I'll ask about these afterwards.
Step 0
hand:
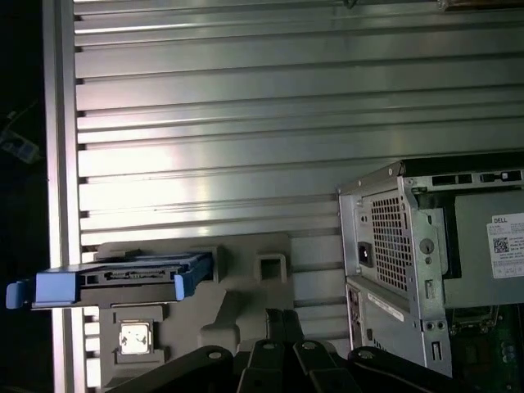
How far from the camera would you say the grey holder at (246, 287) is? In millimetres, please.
364 millimetres.

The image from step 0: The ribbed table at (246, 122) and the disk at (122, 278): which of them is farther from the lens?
The ribbed table.

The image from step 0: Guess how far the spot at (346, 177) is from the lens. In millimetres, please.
380 millimetres.

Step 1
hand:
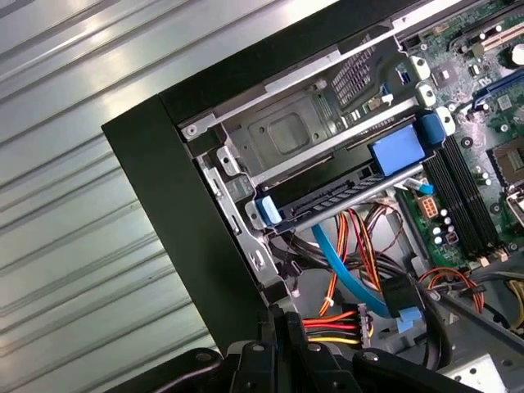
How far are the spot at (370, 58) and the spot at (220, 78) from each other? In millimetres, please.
113 millimetres.

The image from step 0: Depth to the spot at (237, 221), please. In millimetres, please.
374 millimetres.

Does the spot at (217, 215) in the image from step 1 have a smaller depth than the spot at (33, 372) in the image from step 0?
Yes.

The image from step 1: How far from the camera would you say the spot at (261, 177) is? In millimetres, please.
190 millimetres.

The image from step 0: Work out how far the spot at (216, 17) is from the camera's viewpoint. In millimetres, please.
390 millimetres.

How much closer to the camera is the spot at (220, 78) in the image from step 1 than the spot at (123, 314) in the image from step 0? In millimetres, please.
180 millimetres.

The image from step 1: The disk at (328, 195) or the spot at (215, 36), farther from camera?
The spot at (215, 36).

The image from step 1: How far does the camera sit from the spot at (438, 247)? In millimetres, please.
332 millimetres.

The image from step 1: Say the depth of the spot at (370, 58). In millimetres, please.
219 millimetres.

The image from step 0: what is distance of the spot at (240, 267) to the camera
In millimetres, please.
365 millimetres.

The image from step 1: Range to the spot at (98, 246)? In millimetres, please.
348 millimetres.

